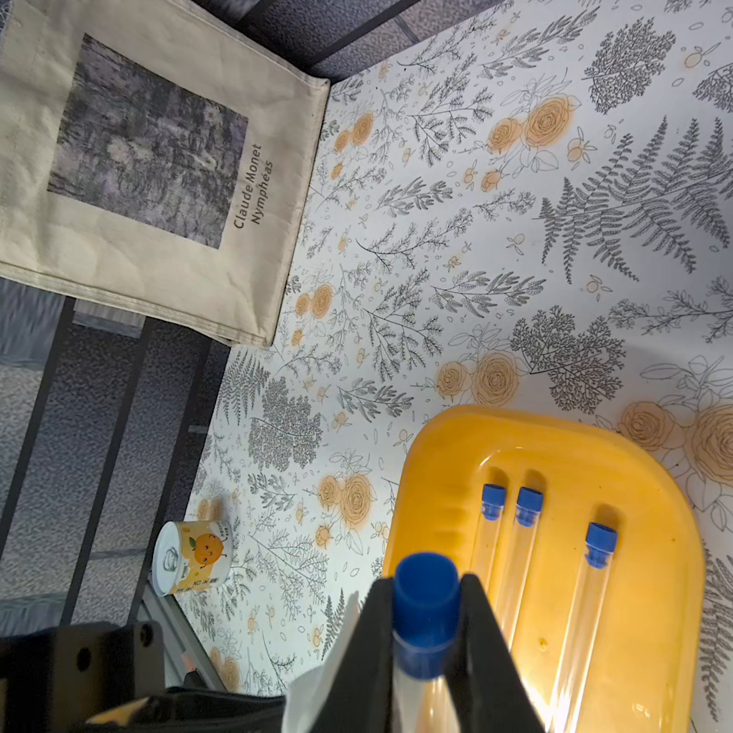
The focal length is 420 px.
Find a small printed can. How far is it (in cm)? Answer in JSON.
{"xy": [191, 557], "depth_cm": 47.3}
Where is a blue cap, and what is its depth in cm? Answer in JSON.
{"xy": [424, 578], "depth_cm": 8.6}
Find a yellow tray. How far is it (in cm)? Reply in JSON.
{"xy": [599, 479], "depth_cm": 24.8}
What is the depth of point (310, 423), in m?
0.46
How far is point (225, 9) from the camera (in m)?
0.54
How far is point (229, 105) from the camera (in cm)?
52.2
